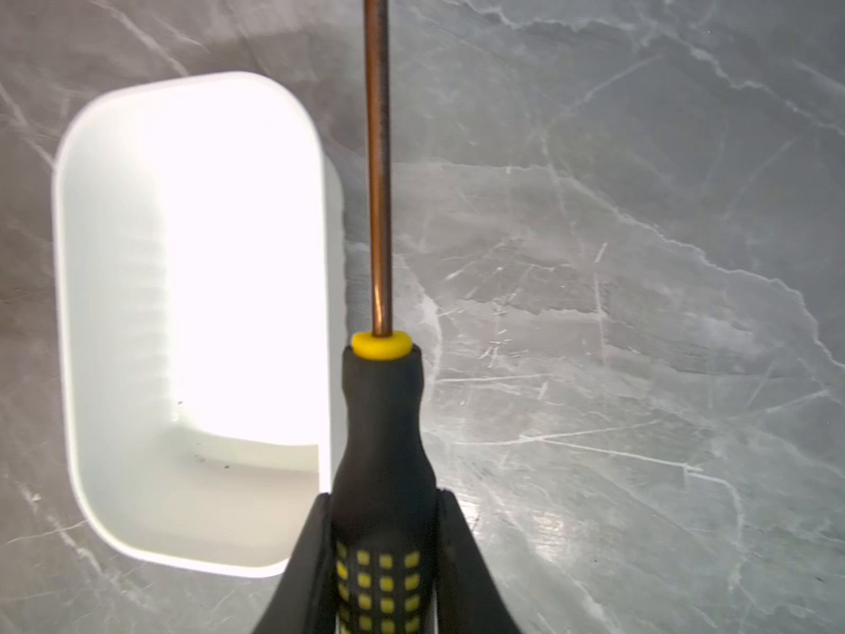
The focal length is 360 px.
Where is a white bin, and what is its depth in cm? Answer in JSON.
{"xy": [200, 192], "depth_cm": 25.4}
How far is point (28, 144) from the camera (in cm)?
28.7
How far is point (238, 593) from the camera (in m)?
0.27
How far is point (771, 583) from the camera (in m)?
0.20
